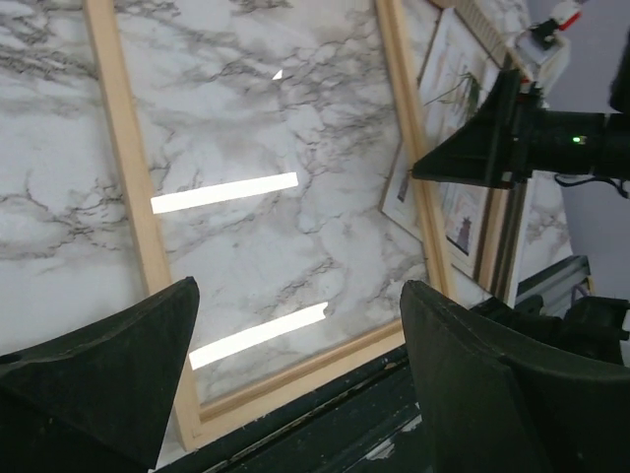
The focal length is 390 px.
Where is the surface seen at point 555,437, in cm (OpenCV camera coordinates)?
(3.8, 3.1, 6.0)

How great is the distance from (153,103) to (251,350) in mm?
217

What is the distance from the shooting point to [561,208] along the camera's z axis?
2.348ft

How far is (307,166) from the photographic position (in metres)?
0.38

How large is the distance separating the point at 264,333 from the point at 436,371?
250 millimetres

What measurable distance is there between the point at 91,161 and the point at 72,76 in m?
0.06

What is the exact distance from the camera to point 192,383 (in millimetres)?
299

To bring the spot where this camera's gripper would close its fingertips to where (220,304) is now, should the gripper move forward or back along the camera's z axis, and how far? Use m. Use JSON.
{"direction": "forward", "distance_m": 0.171}

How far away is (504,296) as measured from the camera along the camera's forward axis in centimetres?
56.7

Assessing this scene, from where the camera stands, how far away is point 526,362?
0.07 meters

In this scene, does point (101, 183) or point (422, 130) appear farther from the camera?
point (422, 130)

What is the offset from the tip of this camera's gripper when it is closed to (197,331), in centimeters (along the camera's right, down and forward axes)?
(-9.0, 5.3, 15.8)

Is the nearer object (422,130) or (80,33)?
(80,33)

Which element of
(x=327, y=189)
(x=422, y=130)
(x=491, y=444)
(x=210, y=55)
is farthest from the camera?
(x=422, y=130)

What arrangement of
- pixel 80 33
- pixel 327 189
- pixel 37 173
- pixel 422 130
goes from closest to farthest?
pixel 37 173, pixel 80 33, pixel 327 189, pixel 422 130

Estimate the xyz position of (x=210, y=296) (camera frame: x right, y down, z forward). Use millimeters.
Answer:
(-88, 45, 316)

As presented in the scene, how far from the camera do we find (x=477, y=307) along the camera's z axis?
532 millimetres

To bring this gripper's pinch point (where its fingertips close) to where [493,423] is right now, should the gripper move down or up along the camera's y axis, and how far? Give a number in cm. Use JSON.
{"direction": "down", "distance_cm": 1.8}

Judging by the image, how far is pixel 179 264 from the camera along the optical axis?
303 mm

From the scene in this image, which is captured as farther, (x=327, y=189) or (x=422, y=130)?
(x=422, y=130)

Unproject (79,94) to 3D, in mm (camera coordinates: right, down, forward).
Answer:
(-170, -105, 272)

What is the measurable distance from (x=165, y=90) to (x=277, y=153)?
0.11 meters

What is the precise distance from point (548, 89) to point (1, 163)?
1.470ft

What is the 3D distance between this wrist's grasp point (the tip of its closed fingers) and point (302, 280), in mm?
222

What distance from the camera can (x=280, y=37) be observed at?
37.8 centimetres

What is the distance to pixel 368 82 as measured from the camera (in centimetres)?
44.5

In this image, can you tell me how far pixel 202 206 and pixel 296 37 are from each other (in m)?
0.20
